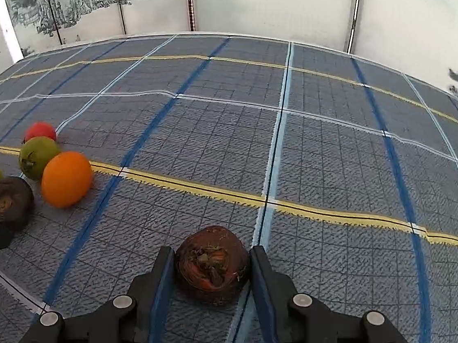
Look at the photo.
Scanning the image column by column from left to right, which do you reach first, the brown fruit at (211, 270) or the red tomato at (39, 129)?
The red tomato
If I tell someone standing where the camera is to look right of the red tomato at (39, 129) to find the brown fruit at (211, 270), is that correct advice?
Yes
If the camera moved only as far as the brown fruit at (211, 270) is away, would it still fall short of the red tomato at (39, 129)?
Yes
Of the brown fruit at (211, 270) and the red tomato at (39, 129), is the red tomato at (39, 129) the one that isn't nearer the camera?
Yes
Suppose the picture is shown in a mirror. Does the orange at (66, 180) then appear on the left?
No
